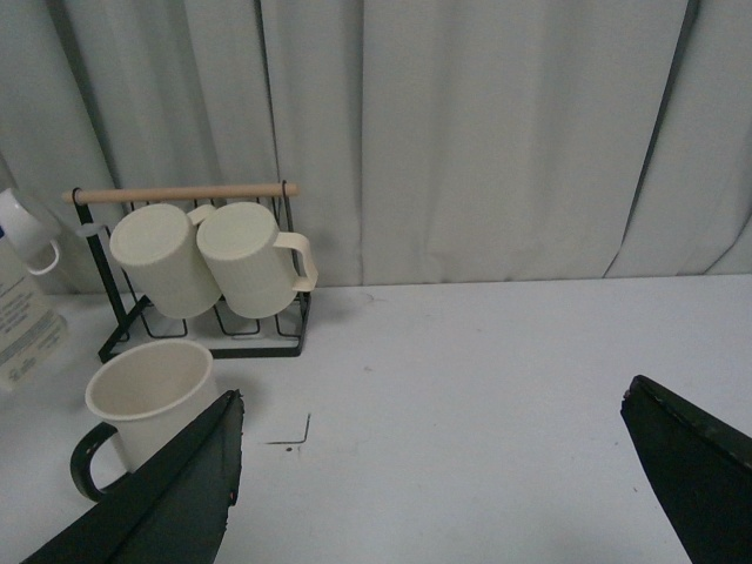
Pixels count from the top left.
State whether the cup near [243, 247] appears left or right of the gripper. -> left
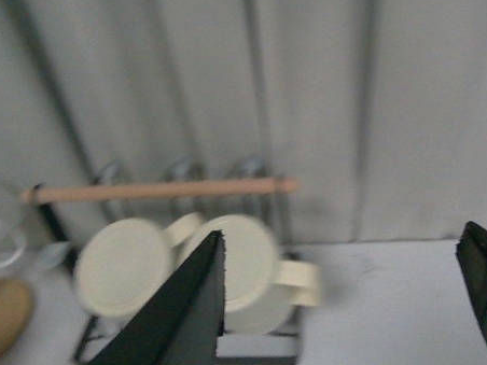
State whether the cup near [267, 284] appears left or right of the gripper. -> left
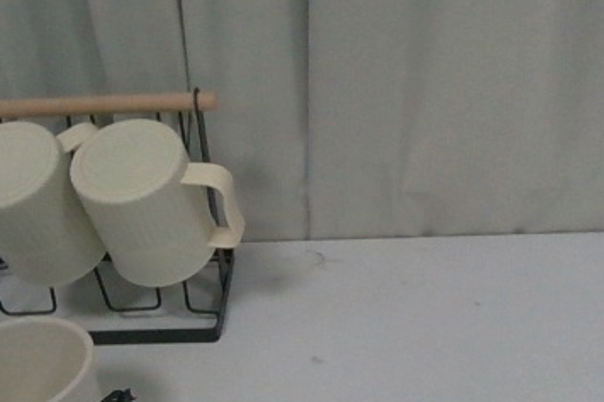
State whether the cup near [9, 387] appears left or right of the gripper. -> left
